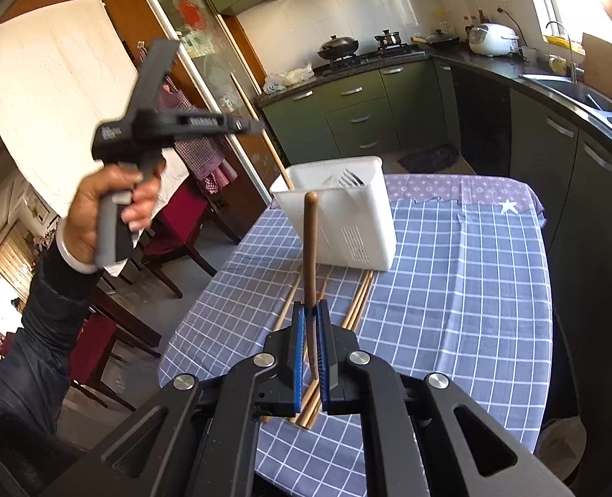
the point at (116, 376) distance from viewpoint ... 4.6 feet
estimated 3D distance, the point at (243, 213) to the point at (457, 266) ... 5.0 feet
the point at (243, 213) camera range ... 5.5 feet
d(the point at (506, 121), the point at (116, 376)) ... 9.6 feet
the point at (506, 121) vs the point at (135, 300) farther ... the point at (135, 300)
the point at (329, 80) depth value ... 4.7 feet
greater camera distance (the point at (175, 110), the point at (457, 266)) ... the point at (457, 266)
